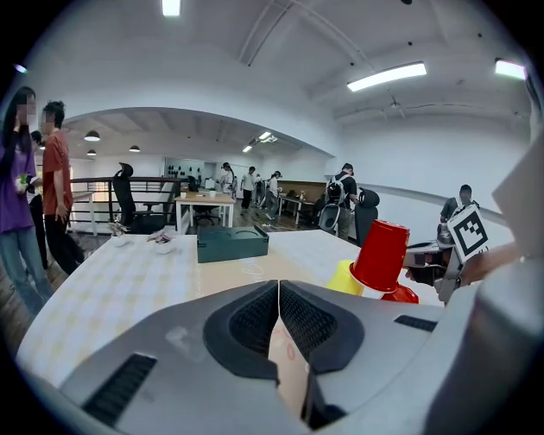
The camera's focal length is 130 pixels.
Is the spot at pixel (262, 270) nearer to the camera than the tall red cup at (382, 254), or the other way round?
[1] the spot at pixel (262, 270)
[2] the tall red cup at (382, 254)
2
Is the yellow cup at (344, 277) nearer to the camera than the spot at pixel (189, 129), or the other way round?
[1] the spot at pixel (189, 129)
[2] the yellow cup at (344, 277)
2
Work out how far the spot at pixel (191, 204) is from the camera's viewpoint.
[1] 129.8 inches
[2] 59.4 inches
2
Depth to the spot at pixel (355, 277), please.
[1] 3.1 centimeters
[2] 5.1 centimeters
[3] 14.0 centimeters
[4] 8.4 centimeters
3
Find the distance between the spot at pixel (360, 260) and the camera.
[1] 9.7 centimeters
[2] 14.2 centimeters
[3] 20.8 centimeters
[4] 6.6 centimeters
2
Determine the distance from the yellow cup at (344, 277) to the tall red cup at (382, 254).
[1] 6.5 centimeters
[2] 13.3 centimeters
1
